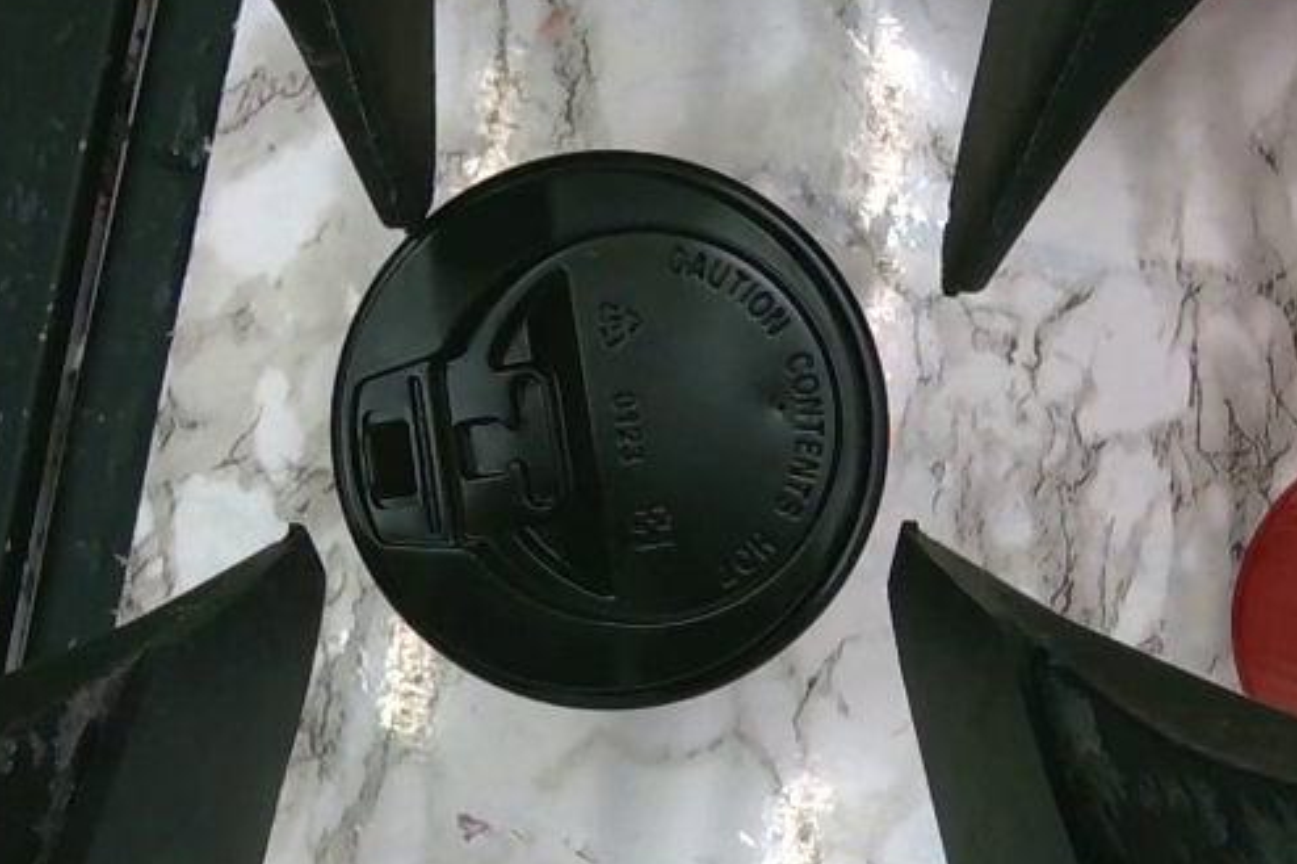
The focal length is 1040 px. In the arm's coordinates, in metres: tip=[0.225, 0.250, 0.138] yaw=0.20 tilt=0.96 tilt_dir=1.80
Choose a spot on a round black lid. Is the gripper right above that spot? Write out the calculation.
Round black lid: at (610, 413)
Spot straight below the gripper: (604, 567)
Gap right in the image ~ 0.002 m
Gap up in the image ~ 0.023 m
Image right, in the arm's axes = (cos(yaw), sin(yaw)) = (cos(0.20), sin(0.20)) = (0.980, 0.199)
Image up, in the arm's axes = (-sin(yaw), cos(yaw)) = (-0.199, 0.980)
Move = gap right * image right + gap up * image up = 0.002 * (0.980, 0.199) + 0.023 * (-0.199, 0.980) = (-0.003, 0.023) m
Target = tip + move = (0.225, 0.250) + (-0.003, 0.023) = (0.222, 0.273) m
Length of the move = sqrt((-0.003)**2 + 0.023**2) = 0.023 m
Lined up (within 0.02 m)? 0.023 >= 0.02, so no
